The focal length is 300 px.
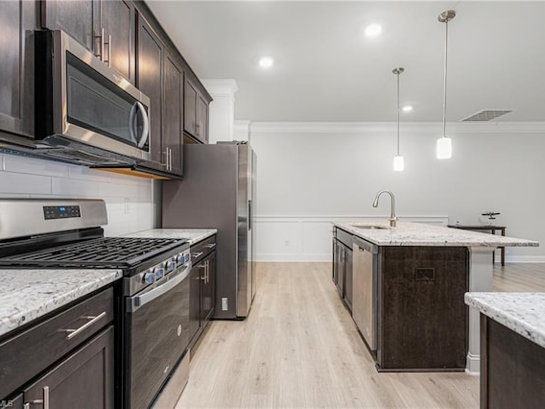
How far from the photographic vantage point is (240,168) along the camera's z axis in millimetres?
2989

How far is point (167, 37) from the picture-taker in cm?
250

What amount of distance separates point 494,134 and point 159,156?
6380 millimetres

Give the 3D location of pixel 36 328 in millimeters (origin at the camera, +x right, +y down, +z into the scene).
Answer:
(-618, 326, 799)

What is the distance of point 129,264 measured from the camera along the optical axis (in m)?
1.23

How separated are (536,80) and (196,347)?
4890mm

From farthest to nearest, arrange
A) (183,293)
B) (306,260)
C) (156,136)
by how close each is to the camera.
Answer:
(306,260) → (156,136) → (183,293)

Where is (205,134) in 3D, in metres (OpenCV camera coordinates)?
(-0.81, -0.85, 3.67)

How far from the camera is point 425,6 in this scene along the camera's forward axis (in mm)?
2232

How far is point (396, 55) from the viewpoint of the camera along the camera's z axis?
297 centimetres

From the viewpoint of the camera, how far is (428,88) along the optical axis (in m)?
3.89

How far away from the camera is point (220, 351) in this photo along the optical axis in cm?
239

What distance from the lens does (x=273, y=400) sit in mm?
1794

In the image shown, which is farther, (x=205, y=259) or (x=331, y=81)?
(x=331, y=81)

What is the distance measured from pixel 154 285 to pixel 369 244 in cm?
153

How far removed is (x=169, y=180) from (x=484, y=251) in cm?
271

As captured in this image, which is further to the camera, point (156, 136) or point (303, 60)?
point (303, 60)

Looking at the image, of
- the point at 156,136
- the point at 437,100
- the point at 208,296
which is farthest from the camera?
the point at 437,100

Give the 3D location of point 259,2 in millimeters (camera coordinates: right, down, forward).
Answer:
(-95, -1500, 2222)

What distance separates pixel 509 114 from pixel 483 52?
2977 millimetres

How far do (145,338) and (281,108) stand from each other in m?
4.18

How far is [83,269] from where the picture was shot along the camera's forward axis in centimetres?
120

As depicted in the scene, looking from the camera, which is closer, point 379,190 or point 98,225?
point 98,225
